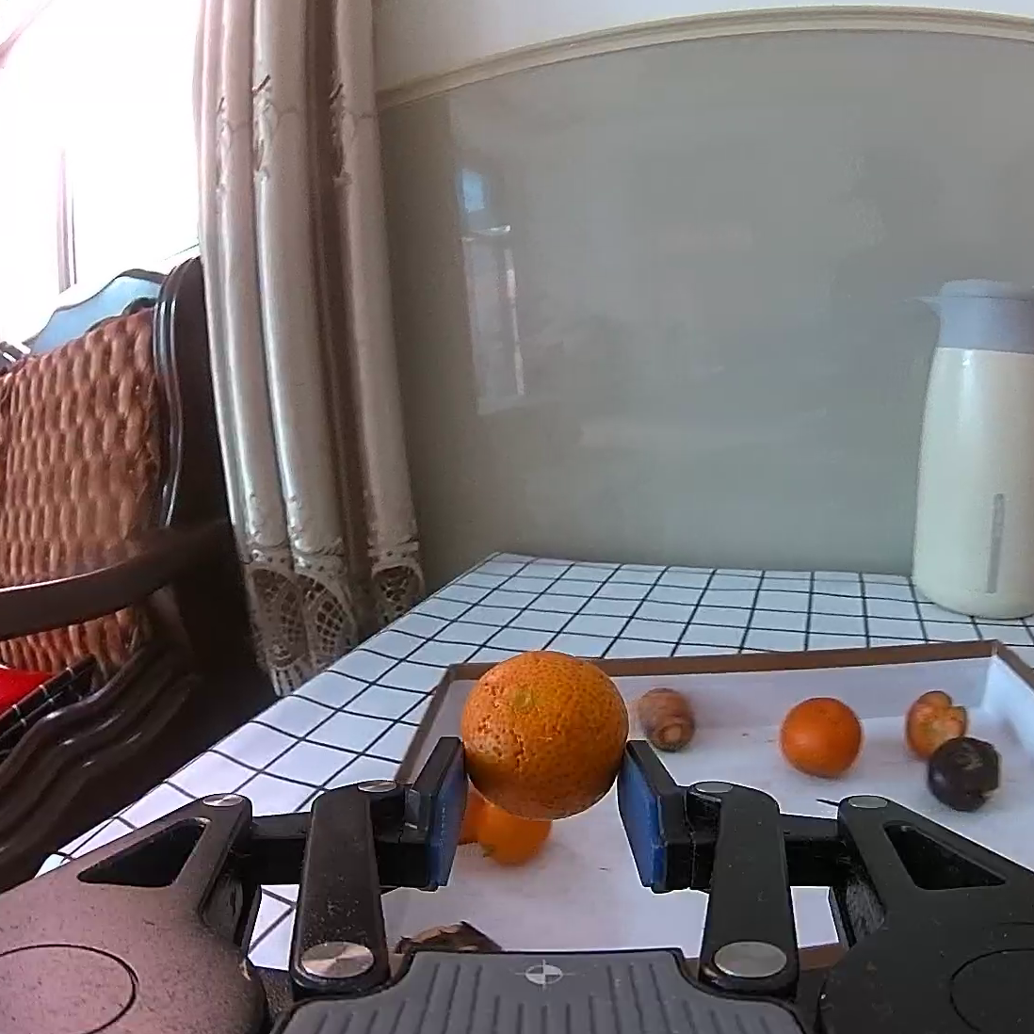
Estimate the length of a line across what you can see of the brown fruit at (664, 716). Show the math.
Physical size: about 3.5 cm
Edges: (655, 689), (676, 750)
Size in pixels = sqrt((676 - 655)^2 + (750 - 689)^2) = 65 px
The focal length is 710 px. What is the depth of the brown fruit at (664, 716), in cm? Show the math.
Depth = focal length * physical size / size in pixels = 710 * 3.5 / 65 = 38.2 cm
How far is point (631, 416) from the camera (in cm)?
68.8
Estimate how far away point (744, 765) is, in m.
0.353
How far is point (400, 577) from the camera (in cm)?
76.2
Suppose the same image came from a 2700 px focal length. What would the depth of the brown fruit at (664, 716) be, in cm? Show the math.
Depth = focal length * physical size / size in pixels = 2700 * 3.5 / 65 = 145.4 cm
